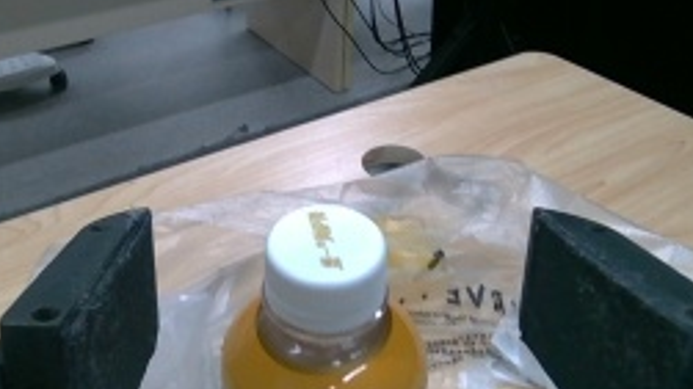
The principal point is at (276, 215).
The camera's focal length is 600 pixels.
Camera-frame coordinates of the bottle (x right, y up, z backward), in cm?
[1.1, -3.2, -14.7]

